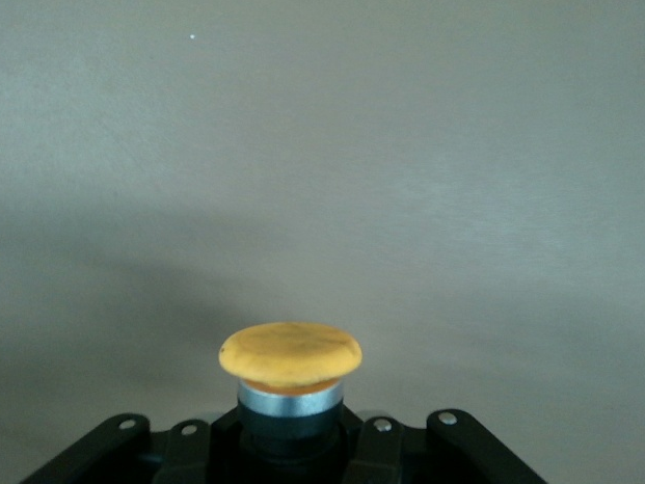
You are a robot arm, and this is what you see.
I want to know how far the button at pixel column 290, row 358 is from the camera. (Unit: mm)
~113mm
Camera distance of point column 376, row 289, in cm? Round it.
~25cm
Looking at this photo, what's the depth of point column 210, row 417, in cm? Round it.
~24cm
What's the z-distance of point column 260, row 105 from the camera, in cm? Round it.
~24cm
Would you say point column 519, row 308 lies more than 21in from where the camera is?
No
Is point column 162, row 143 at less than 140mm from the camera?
No
